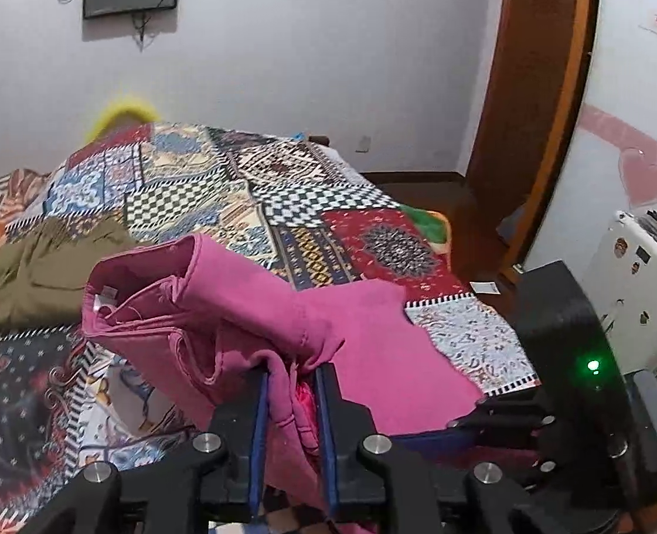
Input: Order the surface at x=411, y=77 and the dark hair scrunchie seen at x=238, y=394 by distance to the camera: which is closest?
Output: This photo doesn't show any dark hair scrunchie.
Input: Estimate the camera's range to the surface at x=212, y=21.
Output: 124.2 centimetres
Input: What is the depth value of the patchwork bedspread seen at x=197, y=187?
Output: 64.8 centimetres
